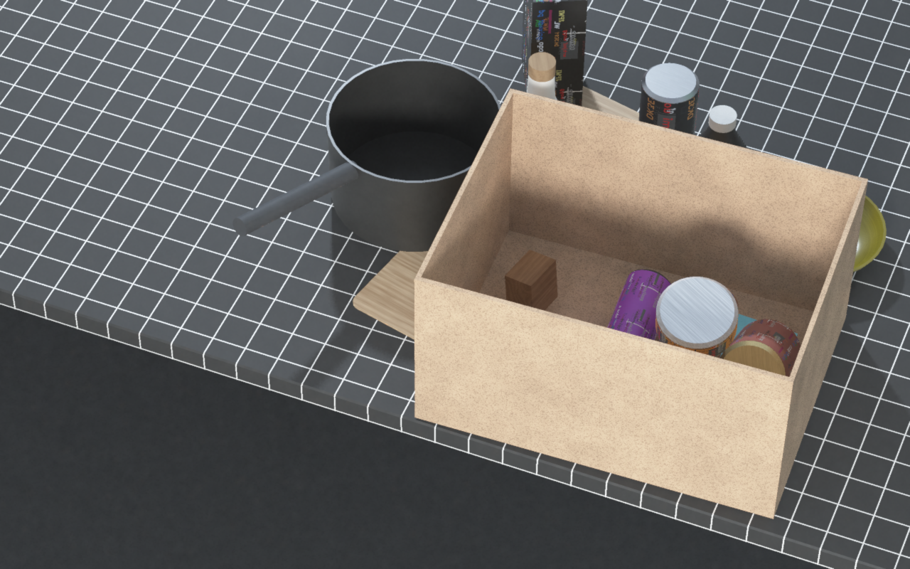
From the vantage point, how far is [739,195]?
122.25 inches

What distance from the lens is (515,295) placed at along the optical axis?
3135 millimetres

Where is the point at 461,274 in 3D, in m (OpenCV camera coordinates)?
(0.007, -0.010, 3.100)

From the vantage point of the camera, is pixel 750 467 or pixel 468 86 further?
pixel 468 86

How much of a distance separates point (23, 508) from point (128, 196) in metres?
0.658

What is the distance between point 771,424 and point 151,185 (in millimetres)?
837

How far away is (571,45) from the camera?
3336mm

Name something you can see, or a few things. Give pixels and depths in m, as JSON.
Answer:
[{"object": "can", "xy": [697, 316], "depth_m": 2.965}]

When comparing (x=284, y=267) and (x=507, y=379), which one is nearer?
(x=507, y=379)

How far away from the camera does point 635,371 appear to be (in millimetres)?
2909

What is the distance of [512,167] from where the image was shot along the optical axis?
319.7cm

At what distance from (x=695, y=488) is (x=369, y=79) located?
2.101 ft

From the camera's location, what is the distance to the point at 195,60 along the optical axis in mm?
3468

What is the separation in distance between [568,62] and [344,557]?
782mm

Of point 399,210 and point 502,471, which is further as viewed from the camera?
point 502,471

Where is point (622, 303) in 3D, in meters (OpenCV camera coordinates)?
(0.182, 0.020, 3.113)

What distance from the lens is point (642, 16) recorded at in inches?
138.86

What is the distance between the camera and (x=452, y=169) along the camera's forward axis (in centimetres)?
333.7
